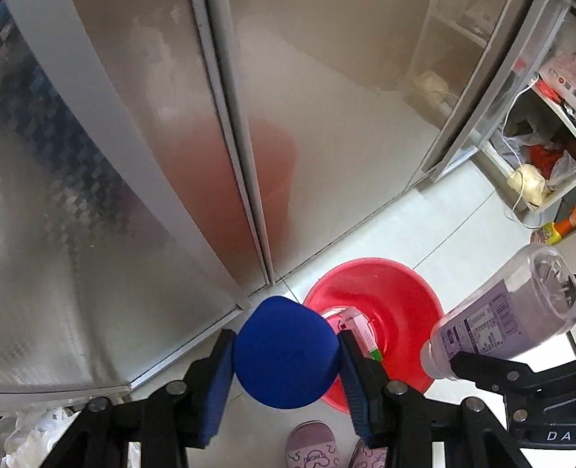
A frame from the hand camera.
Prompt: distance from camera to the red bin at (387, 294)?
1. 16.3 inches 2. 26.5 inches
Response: 1

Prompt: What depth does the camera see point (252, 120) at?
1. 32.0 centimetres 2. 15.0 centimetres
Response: 2

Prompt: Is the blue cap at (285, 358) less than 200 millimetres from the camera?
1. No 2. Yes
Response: 2

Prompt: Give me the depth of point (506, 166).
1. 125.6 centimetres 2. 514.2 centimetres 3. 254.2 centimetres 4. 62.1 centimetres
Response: 4

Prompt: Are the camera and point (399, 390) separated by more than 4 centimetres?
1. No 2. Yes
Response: 2

